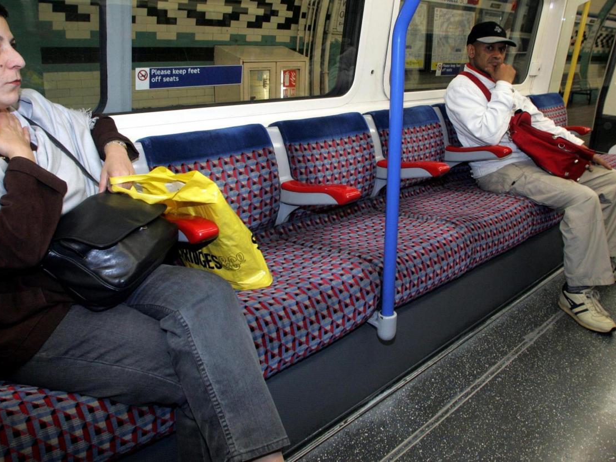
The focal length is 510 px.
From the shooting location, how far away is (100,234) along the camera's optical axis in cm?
133

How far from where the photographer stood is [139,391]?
135 cm

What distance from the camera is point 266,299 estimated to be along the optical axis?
69.4 inches

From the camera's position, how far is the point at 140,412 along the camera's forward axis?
140 centimetres

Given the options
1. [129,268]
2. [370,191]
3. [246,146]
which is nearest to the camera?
[129,268]

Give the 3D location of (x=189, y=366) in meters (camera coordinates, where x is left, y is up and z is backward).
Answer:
(0.31, -0.36, -1.35)

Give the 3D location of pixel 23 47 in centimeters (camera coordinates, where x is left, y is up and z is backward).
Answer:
(108, 70, -196)

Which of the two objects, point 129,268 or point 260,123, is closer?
point 129,268

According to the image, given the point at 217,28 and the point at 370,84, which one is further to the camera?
the point at 370,84

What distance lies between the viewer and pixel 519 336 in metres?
2.66

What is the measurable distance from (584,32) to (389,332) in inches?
196

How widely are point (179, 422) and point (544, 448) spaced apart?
1.34m

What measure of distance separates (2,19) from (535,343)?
259 cm

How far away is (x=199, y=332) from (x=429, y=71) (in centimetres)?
317

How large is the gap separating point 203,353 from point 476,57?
8.84 feet

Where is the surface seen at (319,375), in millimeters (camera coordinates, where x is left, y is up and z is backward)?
(-46, -549, -1946)

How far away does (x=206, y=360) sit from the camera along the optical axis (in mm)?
1342

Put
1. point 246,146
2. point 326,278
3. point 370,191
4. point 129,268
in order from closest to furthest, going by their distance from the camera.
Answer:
point 129,268, point 326,278, point 246,146, point 370,191

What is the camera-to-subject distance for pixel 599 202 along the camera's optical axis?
288 cm

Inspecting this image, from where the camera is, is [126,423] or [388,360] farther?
[388,360]

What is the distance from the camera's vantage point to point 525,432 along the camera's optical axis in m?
1.97

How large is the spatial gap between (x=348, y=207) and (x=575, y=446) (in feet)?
5.19

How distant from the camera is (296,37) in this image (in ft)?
10.3
